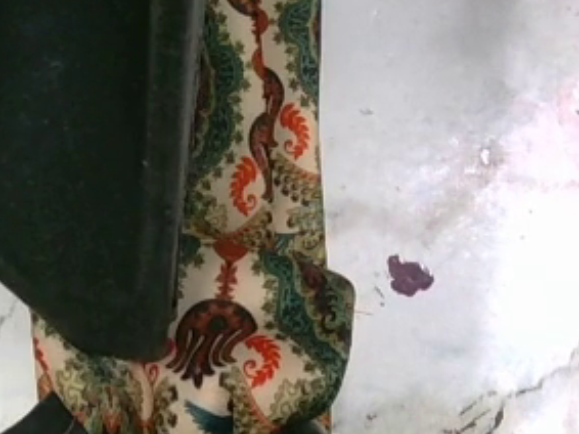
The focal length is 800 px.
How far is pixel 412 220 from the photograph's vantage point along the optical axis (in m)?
0.165

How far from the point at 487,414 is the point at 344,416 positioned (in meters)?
0.029

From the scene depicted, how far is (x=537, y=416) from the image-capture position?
0.535 feet

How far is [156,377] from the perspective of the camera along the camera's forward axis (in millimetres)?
107

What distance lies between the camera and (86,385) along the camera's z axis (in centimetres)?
11.1

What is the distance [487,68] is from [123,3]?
0.354 feet

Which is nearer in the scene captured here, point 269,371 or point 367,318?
point 269,371

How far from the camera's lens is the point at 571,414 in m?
0.164

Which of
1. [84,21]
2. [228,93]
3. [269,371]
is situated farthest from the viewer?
[228,93]

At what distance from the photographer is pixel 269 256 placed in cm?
12.0

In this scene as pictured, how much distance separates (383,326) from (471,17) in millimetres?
65

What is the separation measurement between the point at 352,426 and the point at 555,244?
5.5 cm

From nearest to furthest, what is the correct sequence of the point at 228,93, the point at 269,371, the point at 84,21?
the point at 84,21, the point at 269,371, the point at 228,93

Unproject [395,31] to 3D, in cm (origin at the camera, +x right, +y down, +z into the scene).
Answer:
(2.1, -3.7, 16.8)

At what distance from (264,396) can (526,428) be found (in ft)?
0.257

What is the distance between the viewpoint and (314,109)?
0.160 meters

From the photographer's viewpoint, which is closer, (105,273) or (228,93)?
(105,273)

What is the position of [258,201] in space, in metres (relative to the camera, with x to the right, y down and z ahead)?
(-0.006, -0.003, 0.153)

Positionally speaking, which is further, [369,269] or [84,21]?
[369,269]

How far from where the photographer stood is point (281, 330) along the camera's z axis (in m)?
0.113

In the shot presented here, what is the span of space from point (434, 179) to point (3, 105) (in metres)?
0.101

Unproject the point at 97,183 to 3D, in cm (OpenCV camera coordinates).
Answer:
(-2.2, -0.4, 9.0)

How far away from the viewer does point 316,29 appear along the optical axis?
163 mm
